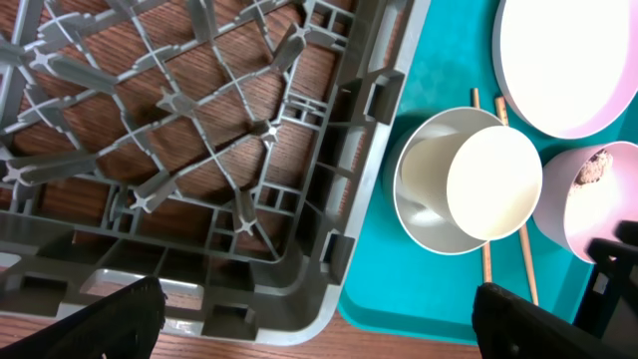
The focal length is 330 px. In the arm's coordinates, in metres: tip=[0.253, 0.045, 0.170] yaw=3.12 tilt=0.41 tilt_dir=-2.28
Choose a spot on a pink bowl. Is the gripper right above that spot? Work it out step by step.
Pink bowl: pixel (614, 205)
Going straight down, the gripper lands at: (262, 194)
Gap right in the image ≈ 0.365 m
Gap up in the image ≈ -0.022 m
Image right, in the arm's axes = (cos(yaw), sin(yaw)) = (cos(3.12), sin(3.12)) = (-1.000, 0.022)
Image up, in the arm's axes = (-sin(yaw), cos(yaw)) = (-0.022, -1.000)
Move = gap right · image right + gap up · image up = 0.365 · (-1.000, 0.022) + (-0.022) · (-0.022, -1.000) = (-0.365, 0.030) m
Goal = tip + move = (0.253, 0.045) + (-0.365, 0.030) = (-0.112, 0.075) m
Distance to move = √((-0.365)² + 0.030²) = 0.366 m
Lined up (within 0.02 m)? 0.366 ≥ 0.02, so no
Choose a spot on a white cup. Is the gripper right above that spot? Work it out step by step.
White cup: pixel (471, 173)
Going straight down, the gripper lands at: (262, 194)
Gap right in the image ≈ 0.127 m
Gap up in the image ≈ 0.024 m
Image right, in the arm's axes = (cos(yaw), sin(yaw)) = (cos(3.12), sin(3.12)) = (-1.000, 0.022)
Image up, in the arm's axes = (-sin(yaw), cos(yaw)) = (-0.022, -1.000)
Move = gap right · image right + gap up · image up = 0.127 · (-1.000, 0.022) + 0.024 · (-0.022, -1.000) = (-0.128, -0.021) m
Goal = tip + move = (0.253, 0.045) + (-0.128, -0.021) = (0.125, 0.024) m
Distance to move = √((-0.128)² + (-0.021)²) = 0.130 m
Lined up (within 0.02 m)? 0.130 ≥ 0.02, so no
